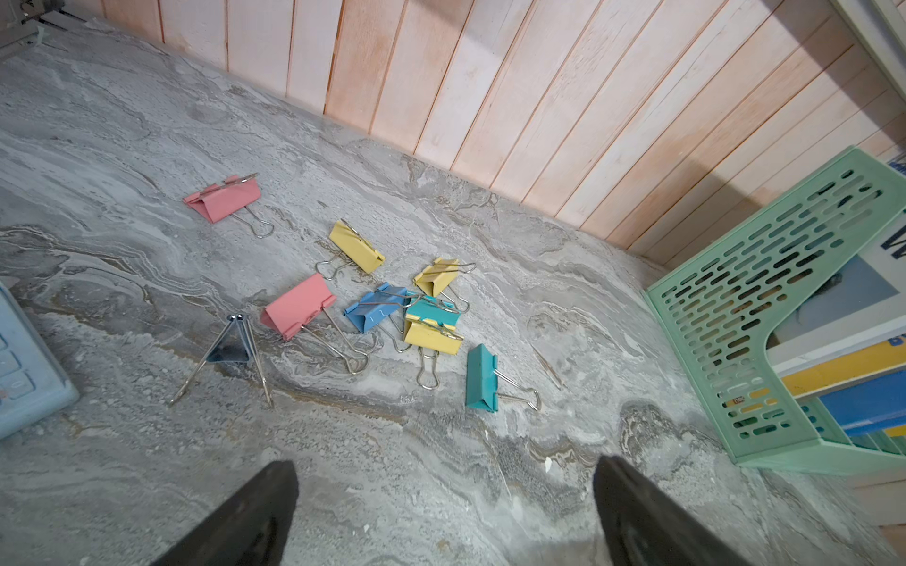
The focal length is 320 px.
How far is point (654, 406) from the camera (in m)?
0.378
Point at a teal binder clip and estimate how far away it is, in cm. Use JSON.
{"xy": [482, 372], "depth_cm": 27.1}
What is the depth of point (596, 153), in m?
0.515
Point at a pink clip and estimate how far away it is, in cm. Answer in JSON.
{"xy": [309, 297], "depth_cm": 24.1}
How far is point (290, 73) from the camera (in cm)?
40.6
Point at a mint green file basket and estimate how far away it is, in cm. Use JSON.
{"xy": [722, 301], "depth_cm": 43.8}
